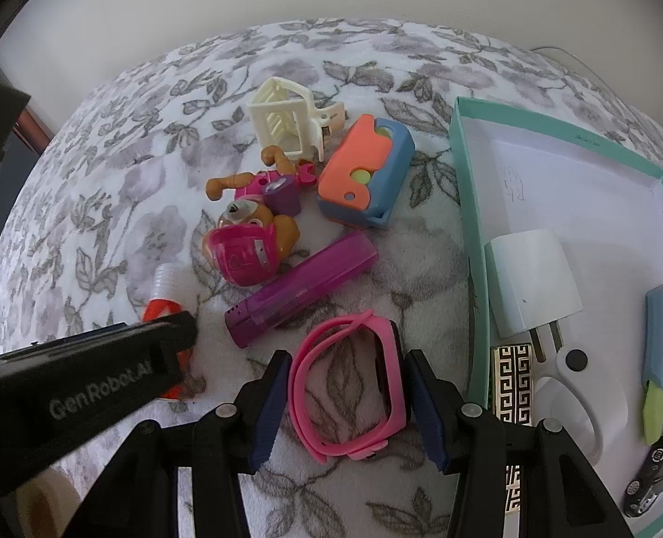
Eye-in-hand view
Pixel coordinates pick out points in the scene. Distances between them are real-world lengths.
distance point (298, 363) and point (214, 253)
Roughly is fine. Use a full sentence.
The real-world distance between point (298, 363) and point (214, 253) is approximately 0.06 meters.
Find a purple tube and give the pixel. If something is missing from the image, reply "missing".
(298, 289)
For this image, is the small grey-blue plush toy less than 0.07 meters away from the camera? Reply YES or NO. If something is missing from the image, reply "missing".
missing
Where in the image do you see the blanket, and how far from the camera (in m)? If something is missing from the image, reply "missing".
(111, 188), 0.21 meters
